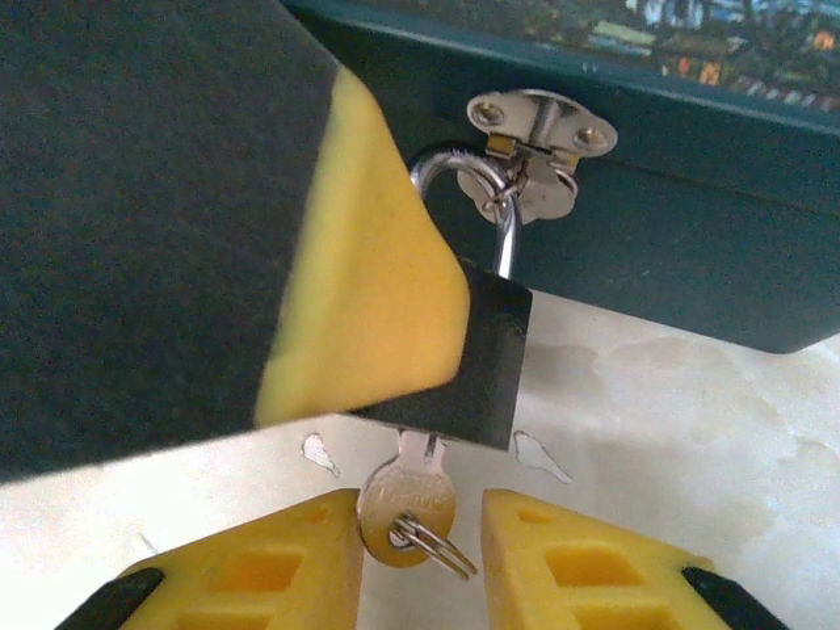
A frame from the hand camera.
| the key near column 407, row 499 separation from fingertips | 11 millimetres |
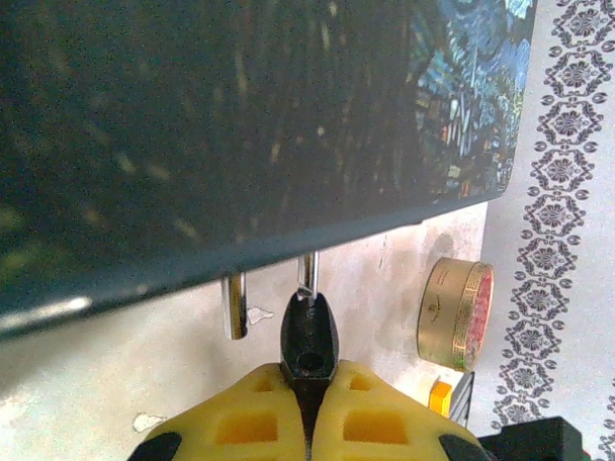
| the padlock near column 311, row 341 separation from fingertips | 15 millimetres |
